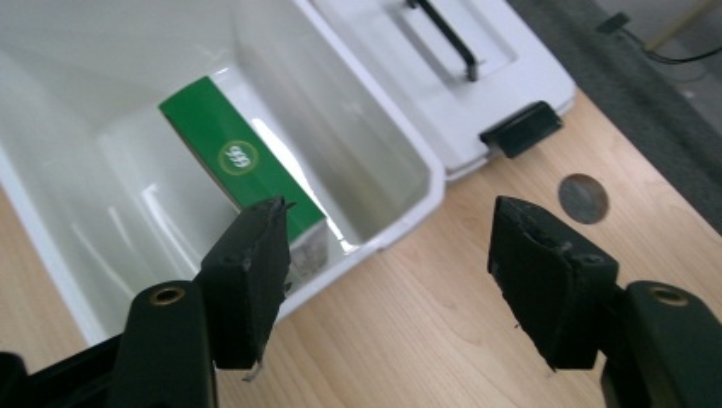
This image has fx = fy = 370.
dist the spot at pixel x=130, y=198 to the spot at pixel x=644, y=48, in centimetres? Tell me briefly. Around 145.2 cm.
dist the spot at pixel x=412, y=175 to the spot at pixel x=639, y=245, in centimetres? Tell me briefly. Around 25.2 cm.
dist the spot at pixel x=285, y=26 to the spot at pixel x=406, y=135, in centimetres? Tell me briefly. Around 12.0 cm.
